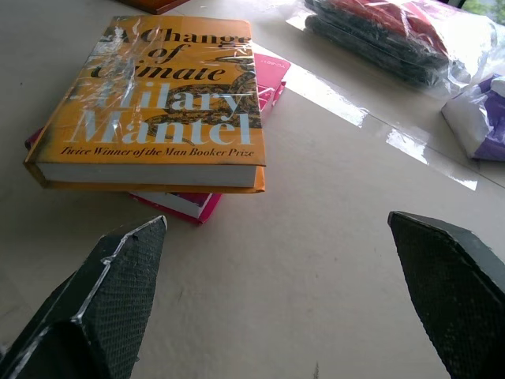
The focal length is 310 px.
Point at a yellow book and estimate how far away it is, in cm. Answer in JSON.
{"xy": [158, 114], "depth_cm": 20.8}
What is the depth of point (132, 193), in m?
0.219
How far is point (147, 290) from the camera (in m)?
0.084
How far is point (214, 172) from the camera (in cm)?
18.7
